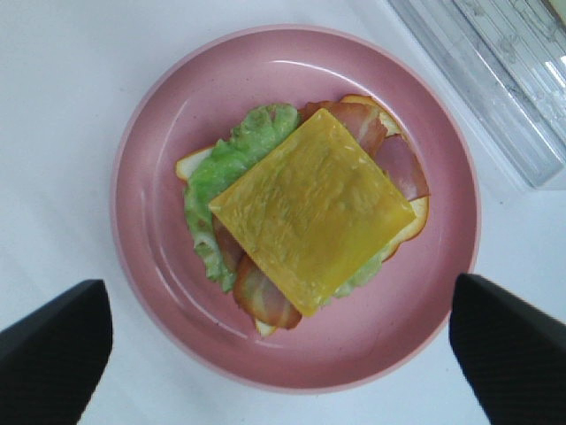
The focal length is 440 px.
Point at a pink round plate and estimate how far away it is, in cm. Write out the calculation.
Pixel: (360, 336)
Edge pixels: (218, 369), (371, 44)
Span in the image = √((371 − 218)² + (369 − 44)²) = 359 px
Real span ≈ 20.0 cm
Depth = focal length × real span ÷ span in the image = 440 × 20.0 ÷ 359 = 24.5 cm
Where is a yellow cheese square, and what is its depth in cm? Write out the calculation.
Pixel: (315, 208)
Edge pixels: (256, 262), (373, 162)
Span in the image = √((373 − 256)² + (262 − 162)²) = 154 px
Real span ≈ 8.2 cm
Depth = focal length × real span ÷ span in the image = 440 × 8.2 ÷ 154 = 23.4 cm
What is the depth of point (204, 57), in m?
0.246
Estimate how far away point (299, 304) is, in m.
0.227
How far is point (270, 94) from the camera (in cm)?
27.2
